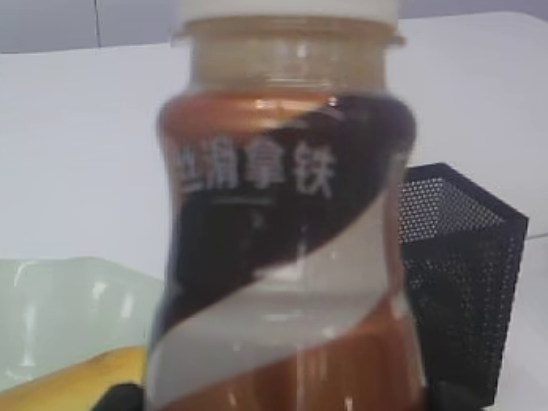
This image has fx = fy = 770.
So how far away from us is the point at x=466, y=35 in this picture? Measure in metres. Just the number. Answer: 1.080
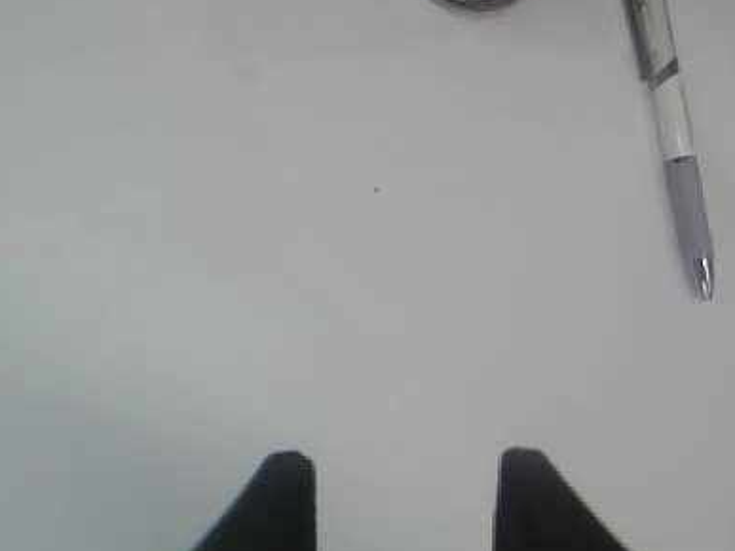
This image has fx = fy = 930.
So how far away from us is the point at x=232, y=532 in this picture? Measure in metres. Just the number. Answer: 0.096
